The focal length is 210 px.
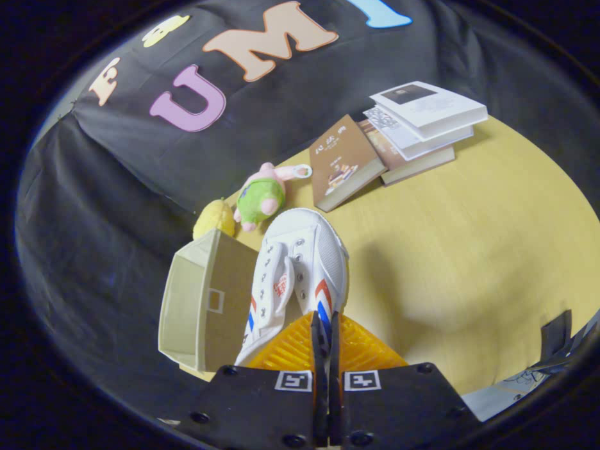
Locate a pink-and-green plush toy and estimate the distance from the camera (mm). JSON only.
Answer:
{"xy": [262, 195], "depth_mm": 489}

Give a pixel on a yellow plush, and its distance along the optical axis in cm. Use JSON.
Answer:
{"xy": [215, 218], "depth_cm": 62.1}

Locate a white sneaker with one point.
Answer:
(297, 265)

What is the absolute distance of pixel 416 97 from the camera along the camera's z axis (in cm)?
33.2

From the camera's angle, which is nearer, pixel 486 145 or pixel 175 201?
pixel 486 145

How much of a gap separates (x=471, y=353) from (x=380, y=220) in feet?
0.999

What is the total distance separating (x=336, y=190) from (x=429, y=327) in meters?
0.325

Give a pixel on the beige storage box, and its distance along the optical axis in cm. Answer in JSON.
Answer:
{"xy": [204, 304], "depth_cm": 26.3}

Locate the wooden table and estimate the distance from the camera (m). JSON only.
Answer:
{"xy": [477, 251], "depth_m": 0.227}

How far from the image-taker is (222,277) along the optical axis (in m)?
0.314

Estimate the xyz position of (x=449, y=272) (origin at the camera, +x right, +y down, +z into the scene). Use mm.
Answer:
(216, 78, 244)

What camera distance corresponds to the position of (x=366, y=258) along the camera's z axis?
1.125 feet

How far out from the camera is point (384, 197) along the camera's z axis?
0.383m

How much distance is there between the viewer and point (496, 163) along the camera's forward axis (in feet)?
0.829

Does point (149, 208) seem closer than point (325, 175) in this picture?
No

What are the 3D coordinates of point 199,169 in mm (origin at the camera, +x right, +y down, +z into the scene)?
(-470, -292, 861)

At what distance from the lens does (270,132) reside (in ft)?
2.442

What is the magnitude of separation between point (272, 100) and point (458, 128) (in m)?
0.622

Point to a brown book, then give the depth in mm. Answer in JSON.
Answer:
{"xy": [342, 162], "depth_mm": 423}

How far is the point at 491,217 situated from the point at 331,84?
66.8cm

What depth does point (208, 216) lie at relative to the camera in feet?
2.098

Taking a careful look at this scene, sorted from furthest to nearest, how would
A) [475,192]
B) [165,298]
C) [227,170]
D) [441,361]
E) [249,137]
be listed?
[227,170] → [249,137] → [165,298] → [475,192] → [441,361]

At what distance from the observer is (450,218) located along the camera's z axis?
281 mm
